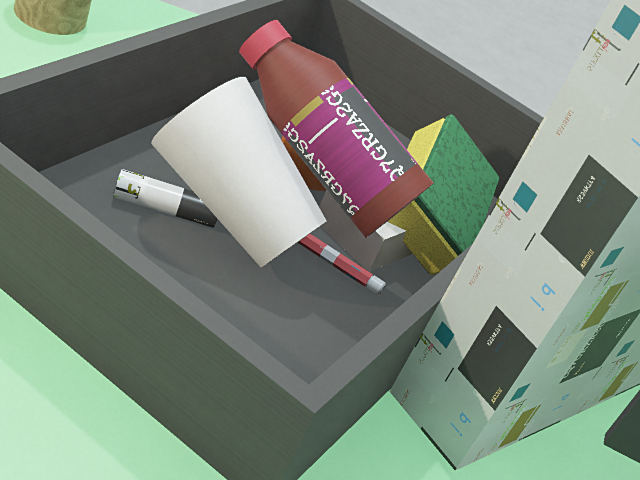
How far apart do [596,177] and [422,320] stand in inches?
5.08

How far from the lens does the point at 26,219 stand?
0.516 meters

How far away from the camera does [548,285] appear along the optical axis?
490 mm

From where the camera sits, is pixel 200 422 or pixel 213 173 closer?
pixel 200 422

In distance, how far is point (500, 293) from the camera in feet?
1.686

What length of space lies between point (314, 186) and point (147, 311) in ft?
0.749

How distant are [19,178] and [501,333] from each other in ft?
0.830

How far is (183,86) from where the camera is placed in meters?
0.714

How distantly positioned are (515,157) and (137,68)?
291 mm

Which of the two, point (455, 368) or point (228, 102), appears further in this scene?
point (228, 102)

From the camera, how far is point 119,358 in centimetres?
51.7

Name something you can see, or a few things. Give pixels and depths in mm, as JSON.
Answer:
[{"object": "cup", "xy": [241, 170], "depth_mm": 588}, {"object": "bottle", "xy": [334, 129], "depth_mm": 589}]

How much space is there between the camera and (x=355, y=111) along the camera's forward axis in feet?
1.946

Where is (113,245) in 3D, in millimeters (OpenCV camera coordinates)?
(-99, 3, 493)

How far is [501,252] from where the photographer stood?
0.509 meters

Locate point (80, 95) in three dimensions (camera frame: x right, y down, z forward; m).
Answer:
(-0.144, -0.087, 0.617)

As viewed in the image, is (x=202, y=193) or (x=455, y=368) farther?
(x=202, y=193)

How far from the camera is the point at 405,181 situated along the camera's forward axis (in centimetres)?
58.9
